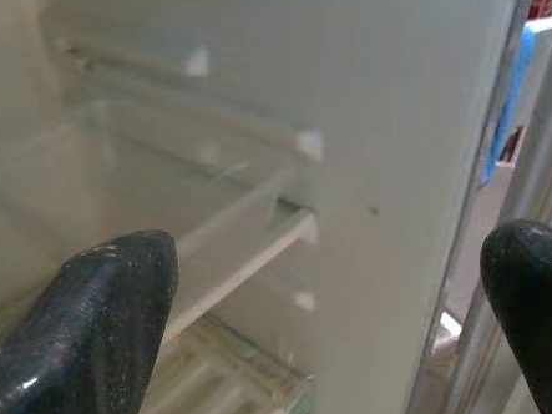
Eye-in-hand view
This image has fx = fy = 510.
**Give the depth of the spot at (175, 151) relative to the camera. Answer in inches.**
Approx. 14.1 inches.

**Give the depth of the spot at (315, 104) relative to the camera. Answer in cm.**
Approx. 27.0 centimeters.

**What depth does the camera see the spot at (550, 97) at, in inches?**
Approx. 7.9 inches.

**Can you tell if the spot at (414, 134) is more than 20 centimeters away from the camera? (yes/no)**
Yes.

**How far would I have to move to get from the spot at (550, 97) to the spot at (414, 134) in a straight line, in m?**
Approx. 0.063 meters.

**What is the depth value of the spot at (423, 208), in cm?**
Approx. 26.4 centimeters.

